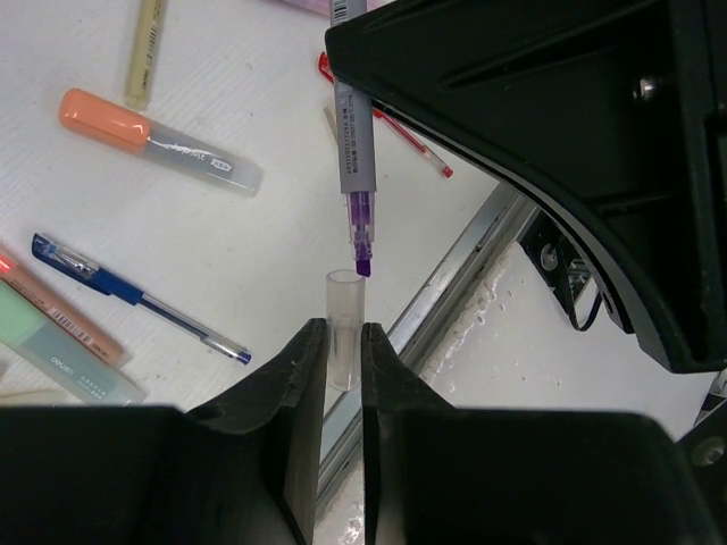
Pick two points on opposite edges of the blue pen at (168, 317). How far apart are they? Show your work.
Real size: about 14.7 cm
Edges: (33, 242), (248, 362)
Size in the image = sqrt((248 - 33)^2 + (362 - 242)^2) = 246 px
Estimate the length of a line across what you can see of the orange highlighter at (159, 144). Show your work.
Real size: about 2.2 cm
Edges: (153, 161), (167, 127)
Size in the image = sqrt((167 - 153)^2 + (161 - 127)^2) = 37 px
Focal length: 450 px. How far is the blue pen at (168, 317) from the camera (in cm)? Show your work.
Depth = focal length * real size / size in the image = 450 * 14.7 / 246 = 26.9 cm
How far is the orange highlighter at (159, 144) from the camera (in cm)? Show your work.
Depth = focal length * real size / size in the image = 450 * 2.2 / 37 = 26.8 cm
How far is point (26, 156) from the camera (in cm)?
24.5
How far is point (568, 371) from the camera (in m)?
0.507
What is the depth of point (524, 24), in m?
0.104
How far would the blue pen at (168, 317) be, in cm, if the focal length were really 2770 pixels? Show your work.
Depth = focal length * real size / size in the image = 2770 * 14.7 / 246 = 165.5 cm
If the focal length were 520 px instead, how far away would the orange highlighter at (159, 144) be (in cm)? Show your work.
Depth = focal length * real size / size in the image = 520 * 2.2 / 37 = 30.9 cm
